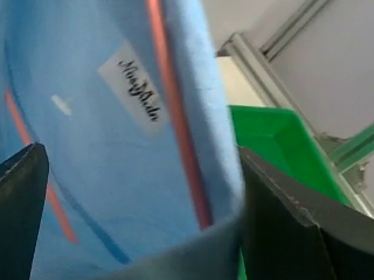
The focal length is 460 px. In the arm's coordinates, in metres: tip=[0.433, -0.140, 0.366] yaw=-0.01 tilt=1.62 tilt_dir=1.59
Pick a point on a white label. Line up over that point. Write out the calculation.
White label: pixel (140, 89)
Where the gripper would land: (138, 160)
Error right in the image ≈ -0.008 m
Error up in the image ≈ 0.013 m
Image right, in the arm's axes = (cos(yaw), sin(yaw)) = (cos(-0.01), sin(-0.01)) = (1.000, -0.010)
Image up, in the arm's axes = (-sin(yaw), cos(yaw)) = (0.010, 1.000)
Move = error right * image right + error up * image up = -0.008 * (1.000, -0.010) + 0.013 * (0.010, 1.000) = (-0.008, 0.013) m
New position = tip + move = (0.433, -0.140) + (-0.008, 0.013) = (0.425, -0.127) m
Distance to move = sqrt((-0.008)^2 + 0.013^2) = 0.015 m
Lined up before moving (within 0.02 m)? 0.015 < 0.02, so yes
